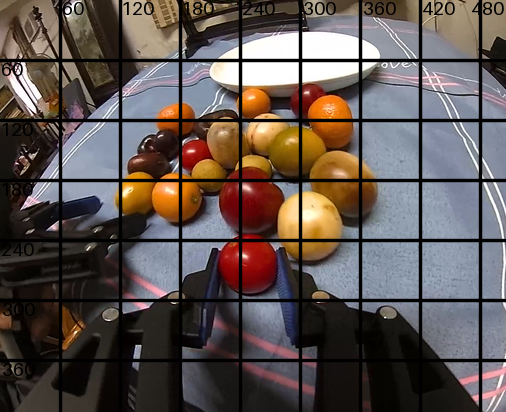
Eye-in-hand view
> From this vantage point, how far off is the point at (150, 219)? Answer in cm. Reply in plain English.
18.0 cm from the camera.
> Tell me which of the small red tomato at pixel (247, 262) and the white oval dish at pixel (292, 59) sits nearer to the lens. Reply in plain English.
It's the small red tomato.
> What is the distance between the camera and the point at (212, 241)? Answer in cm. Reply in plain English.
Roughly 15.4 cm.
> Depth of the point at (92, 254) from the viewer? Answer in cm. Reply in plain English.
Estimated at 10.1 cm.
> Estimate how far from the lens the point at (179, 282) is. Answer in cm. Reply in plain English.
It's 13.2 cm away.
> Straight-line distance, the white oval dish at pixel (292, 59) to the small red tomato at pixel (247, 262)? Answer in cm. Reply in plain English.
That's roughly 34.6 cm.
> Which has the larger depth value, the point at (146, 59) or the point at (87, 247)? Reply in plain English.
That's the point at (146, 59).
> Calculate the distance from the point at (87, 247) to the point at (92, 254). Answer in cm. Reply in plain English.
About 0.5 cm.
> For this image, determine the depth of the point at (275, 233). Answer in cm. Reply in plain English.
I'd estimate 14.6 cm.
